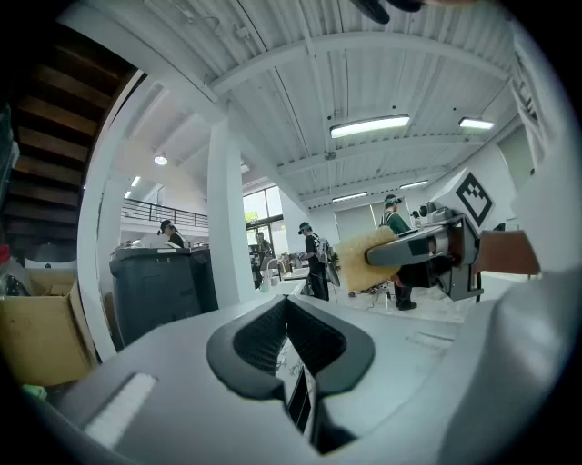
Q: Checking: how far is point (301,163) from my camera right now in metres?
A: 2.59 m, roughly.
Q: Camera-wise, point (258,166) or point (258,119), which is closer?
A: Should be point (258,119).
Q: What's the distance from my viewpoint to point (346,110) in metres?
A: Somewhere near 1.46 m.
Q: Depth-wise, point (221,162) or point (316,193): which comes first?
A: Closer: point (221,162)
Q: Judging from the image, how far is point (346,192) from point (258,119) in metres?
A: The distance is about 3.63 m.
